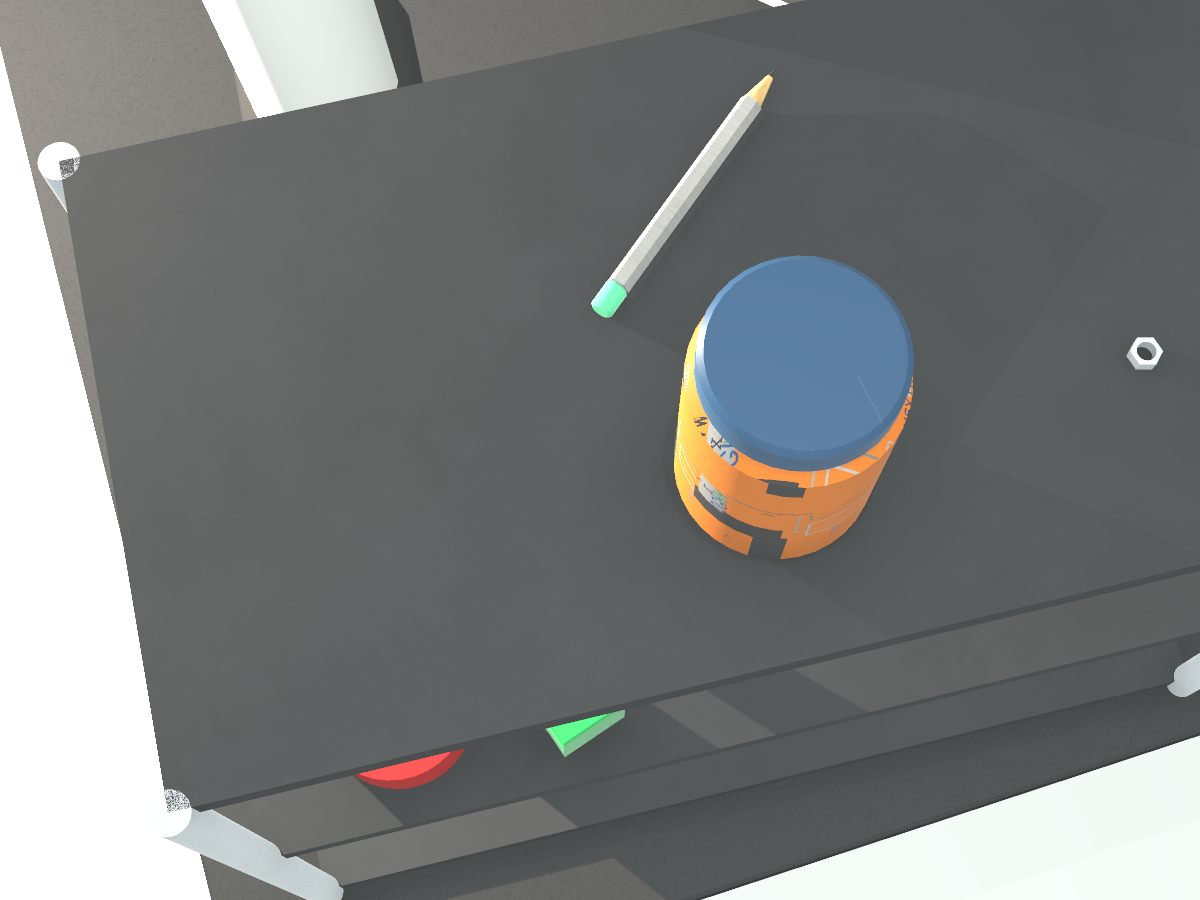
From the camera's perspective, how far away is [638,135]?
0.646m

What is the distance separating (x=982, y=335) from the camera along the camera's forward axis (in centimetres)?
62.3

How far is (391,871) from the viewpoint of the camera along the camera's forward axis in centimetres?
89.7

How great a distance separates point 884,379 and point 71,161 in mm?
311

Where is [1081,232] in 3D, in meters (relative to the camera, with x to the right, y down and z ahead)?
(0.168, -0.076, 0.634)

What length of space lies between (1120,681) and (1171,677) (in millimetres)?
26

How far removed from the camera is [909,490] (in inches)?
23.87

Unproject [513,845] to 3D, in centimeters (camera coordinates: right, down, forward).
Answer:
(-4.3, 19.7, 90.9)

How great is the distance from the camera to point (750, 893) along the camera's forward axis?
156.0cm

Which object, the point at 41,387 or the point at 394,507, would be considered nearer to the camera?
the point at 394,507

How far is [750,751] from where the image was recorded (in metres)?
0.914

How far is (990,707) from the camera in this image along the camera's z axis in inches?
36.25

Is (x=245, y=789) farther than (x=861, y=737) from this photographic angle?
No

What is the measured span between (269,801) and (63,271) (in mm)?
395

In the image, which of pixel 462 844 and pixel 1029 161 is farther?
pixel 462 844

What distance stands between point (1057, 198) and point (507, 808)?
16.94 inches

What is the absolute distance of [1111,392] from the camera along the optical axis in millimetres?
617
